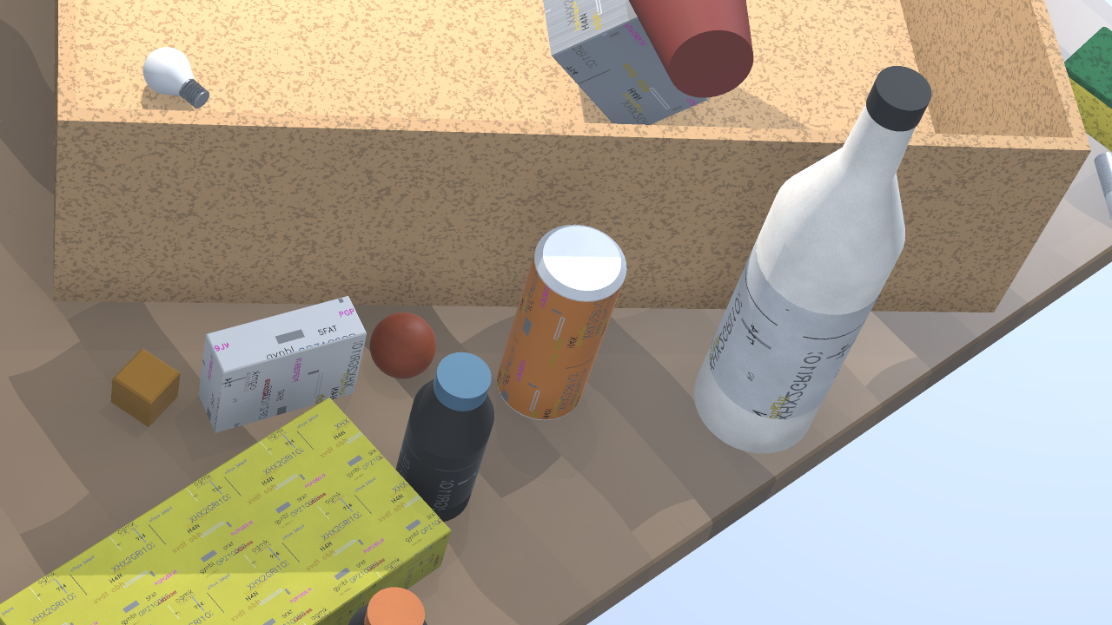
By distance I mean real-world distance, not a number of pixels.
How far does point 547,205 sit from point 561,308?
0.08 metres

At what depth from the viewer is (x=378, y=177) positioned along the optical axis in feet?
4.31

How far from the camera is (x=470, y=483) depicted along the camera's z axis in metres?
1.32

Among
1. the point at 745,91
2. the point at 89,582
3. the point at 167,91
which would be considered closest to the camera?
the point at 89,582

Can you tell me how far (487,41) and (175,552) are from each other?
46.7cm

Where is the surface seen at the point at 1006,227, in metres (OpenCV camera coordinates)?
(0.279, -0.052, 1.429)

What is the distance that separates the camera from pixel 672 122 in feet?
5.07

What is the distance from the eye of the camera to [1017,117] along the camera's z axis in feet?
4.77

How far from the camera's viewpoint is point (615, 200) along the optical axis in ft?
4.46

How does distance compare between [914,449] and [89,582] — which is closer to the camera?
[89,582]

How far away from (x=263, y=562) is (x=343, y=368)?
0.14 metres

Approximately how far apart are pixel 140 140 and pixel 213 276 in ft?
0.45

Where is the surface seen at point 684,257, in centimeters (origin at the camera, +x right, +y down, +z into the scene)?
(7.8, -3.4, 141.4)

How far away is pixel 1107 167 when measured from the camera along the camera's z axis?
1.58m

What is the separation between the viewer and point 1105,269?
9.024 feet

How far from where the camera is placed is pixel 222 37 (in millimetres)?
1513

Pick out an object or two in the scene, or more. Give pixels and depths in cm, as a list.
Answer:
- ball [402, 345]: 136.1 cm
- bottle [448, 434]: 126.5 cm

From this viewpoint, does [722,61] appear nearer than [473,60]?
Yes
